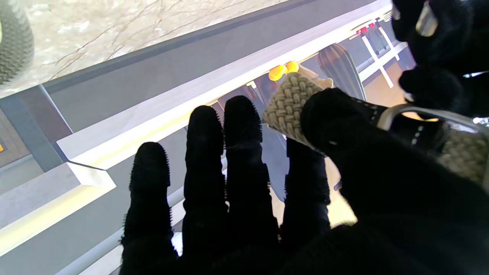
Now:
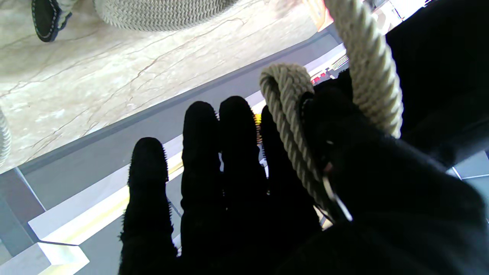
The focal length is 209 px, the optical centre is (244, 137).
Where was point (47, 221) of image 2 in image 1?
[74, 143]
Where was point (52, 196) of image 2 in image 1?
[79, 119]
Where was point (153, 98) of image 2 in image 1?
[182, 25]
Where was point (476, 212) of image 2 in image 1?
on the gripper
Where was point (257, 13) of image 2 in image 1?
out of view
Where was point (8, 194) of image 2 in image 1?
[35, 111]
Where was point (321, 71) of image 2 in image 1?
[370, 21]
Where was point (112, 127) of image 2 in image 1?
[137, 54]
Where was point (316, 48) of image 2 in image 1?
out of view
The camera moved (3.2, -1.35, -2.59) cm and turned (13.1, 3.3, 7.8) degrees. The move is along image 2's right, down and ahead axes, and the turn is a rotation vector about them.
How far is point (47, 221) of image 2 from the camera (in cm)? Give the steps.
In image 1: (74, 143)
Lens distortion: small
With the camera's turn undone = (74, 143) rotated by (-13.1, -3.3, -7.8) degrees = (50, 220)
Parallax in x = 50 - 47 = 3 px, too small to triangulate
Depth by eye ≈ 30.3 cm
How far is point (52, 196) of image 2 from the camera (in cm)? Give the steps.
In image 1: (79, 119)
Lens distortion: small
With the camera's turn undone = (79, 119) rotated by (-13.1, -3.3, -7.8) degrees = (57, 192)
Parallax in x = 57 - 52 = 5 px, too small to triangulate
Depth by eye ≈ 31.8 cm
